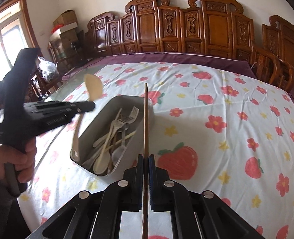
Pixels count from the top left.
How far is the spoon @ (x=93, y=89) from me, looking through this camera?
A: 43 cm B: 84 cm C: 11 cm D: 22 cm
D

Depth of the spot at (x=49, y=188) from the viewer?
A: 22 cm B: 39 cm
A

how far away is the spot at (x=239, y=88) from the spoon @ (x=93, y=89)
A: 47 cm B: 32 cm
A

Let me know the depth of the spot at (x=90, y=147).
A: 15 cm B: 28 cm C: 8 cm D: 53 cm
B

